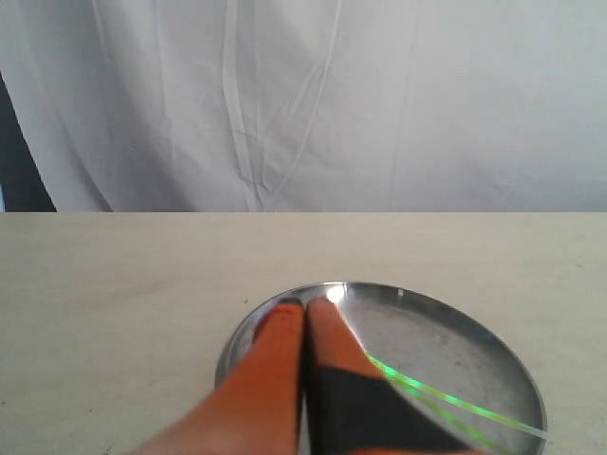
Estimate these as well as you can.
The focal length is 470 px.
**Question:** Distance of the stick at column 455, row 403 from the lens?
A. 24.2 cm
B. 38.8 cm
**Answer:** B

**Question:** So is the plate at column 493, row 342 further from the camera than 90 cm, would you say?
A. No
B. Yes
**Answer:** A

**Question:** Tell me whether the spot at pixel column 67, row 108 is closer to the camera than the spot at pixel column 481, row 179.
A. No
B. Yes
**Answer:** B

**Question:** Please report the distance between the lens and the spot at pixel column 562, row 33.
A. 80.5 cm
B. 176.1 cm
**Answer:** A

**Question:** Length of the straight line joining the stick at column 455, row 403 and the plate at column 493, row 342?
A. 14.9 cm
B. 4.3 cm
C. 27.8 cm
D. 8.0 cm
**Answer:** D

